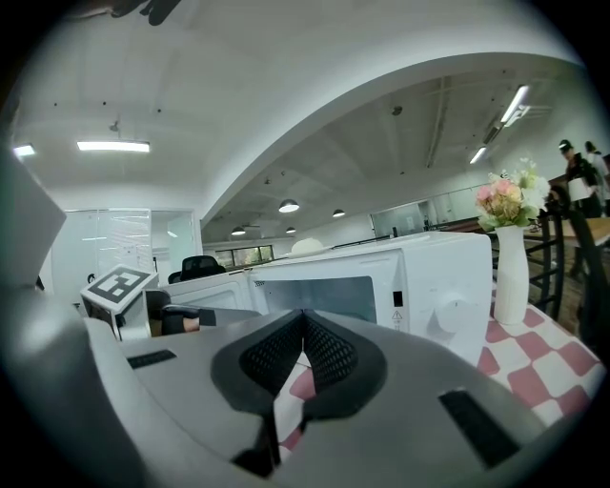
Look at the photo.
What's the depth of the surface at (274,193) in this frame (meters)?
About 4.197 meters
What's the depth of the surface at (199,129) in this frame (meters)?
About 1.790 meters
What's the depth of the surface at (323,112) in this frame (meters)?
About 0.987 meters
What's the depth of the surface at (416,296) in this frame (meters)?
About 0.127 meters
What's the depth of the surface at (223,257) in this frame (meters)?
About 4.846 meters
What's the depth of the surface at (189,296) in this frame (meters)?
About 0.228 meters
